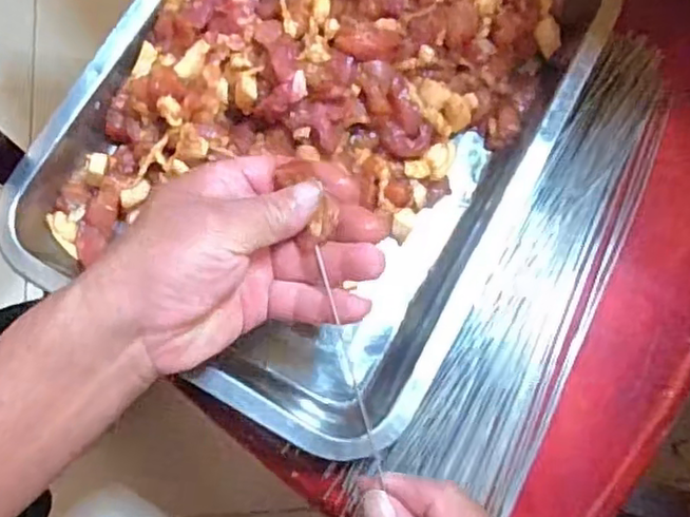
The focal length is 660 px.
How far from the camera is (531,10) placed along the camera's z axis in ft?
1.414

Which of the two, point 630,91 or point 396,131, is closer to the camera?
point 396,131

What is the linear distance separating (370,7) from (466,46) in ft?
0.215

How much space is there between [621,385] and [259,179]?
0.241 metres

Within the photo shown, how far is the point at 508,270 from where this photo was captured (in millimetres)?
408

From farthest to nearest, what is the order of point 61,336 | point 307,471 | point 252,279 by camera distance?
point 307,471
point 252,279
point 61,336

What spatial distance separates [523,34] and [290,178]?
0.210 metres

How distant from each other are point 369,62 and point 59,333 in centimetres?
23.3

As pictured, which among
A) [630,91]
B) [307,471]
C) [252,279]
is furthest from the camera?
[630,91]

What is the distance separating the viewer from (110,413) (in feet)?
0.940

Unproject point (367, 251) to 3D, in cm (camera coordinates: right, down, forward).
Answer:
(1.0, -0.4, 30.8)

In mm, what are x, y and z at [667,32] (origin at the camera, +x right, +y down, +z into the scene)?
(211, -151, 456)

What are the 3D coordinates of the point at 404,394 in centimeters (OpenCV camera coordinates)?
(3.0, 6.9, 35.3)

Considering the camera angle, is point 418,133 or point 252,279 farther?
point 418,133

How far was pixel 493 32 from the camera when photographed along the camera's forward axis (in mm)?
411

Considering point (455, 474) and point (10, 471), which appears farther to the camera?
point (455, 474)

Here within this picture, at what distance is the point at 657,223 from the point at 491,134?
0.113 meters

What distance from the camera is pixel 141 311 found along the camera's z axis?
10.58 inches

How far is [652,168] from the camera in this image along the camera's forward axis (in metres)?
0.435

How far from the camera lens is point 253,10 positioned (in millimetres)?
388

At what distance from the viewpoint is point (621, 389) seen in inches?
15.78

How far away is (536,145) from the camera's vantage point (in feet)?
1.277

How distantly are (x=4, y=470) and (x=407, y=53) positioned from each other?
0.304 metres
